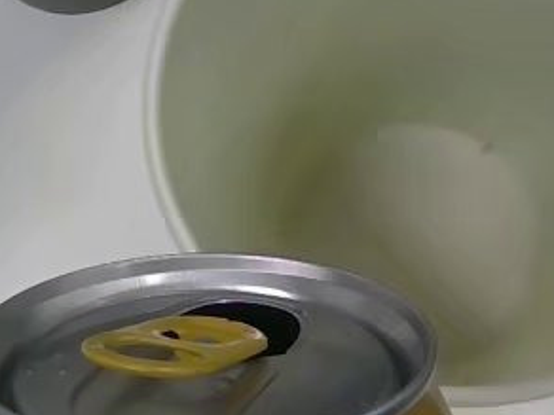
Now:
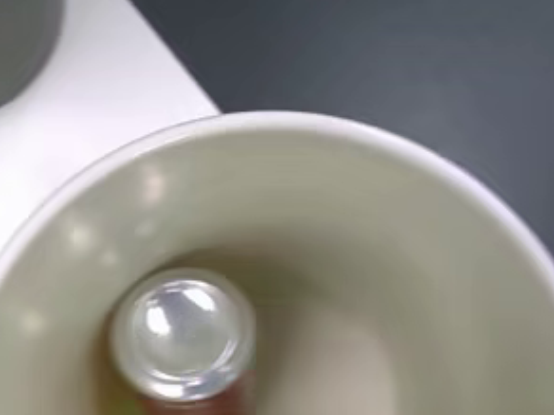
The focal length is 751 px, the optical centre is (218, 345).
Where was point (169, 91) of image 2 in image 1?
out of view
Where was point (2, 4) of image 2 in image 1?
out of view
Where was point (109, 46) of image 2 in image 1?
out of view
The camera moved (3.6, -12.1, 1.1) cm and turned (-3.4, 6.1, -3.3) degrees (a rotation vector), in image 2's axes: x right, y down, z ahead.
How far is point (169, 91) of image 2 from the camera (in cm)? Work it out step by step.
Same point in image 1: out of view, so can't triangulate
Depth ≈ 49.8 cm
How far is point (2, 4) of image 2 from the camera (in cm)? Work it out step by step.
Same point in image 1: out of view, so can't triangulate
Depth ≈ 38.7 cm
